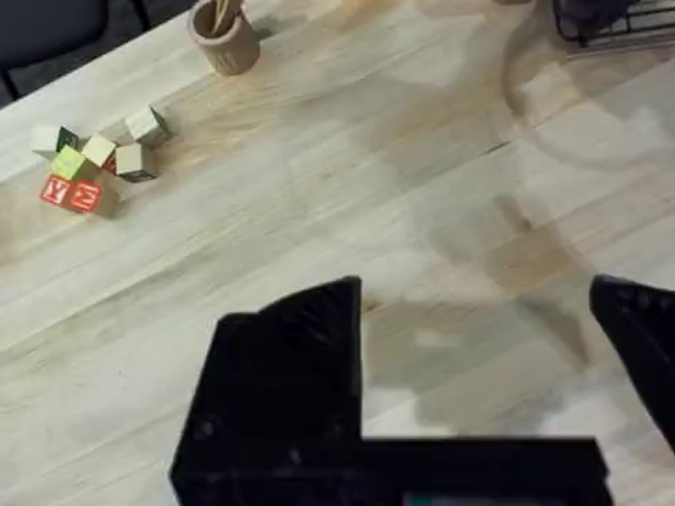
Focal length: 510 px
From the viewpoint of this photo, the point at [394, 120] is 53.6 cm away.
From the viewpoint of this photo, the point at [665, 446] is 43.5 cm away.
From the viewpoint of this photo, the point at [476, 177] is 50.9 cm away.
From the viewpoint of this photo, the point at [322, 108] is 55.2 cm away.
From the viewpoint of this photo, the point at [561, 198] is 49.1 cm away.
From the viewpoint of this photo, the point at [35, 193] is 59.2 cm away.
